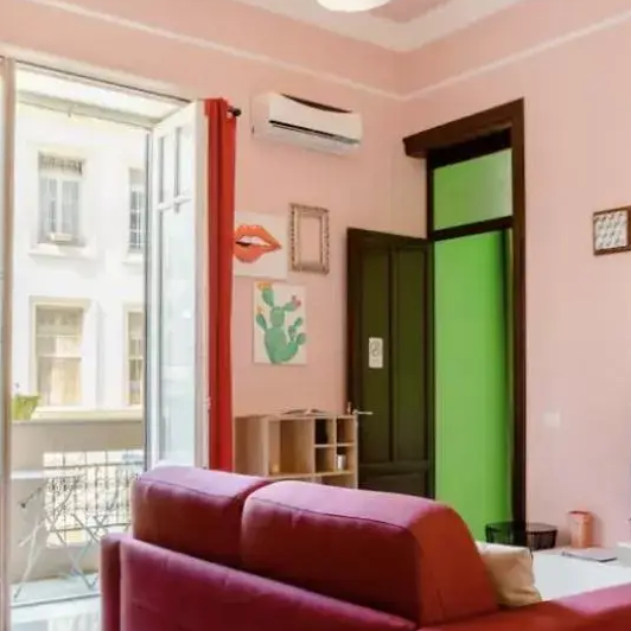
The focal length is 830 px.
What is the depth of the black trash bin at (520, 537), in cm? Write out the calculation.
Endpoints: (484, 530), (557, 538)
Physical span ≈ 32.5 cm
Span in pixels = √((557 − 484)² + (538 − 530)²) = 73 px
Distance from the camera = focal length × physical span / span in pixels = 830 × 32.5 / 73 = 369.5 cm
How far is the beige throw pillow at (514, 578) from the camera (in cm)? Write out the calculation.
Endpoints: (502, 544), (518, 607)
Physical span ≈ 14.9 cm
Span in pixels = √((518 − 502)² + (607 − 544)²) = 65 px
Distance from the camera = focal length × physical span / span in pixels = 830 × 14.9 / 65 = 190.3 cm
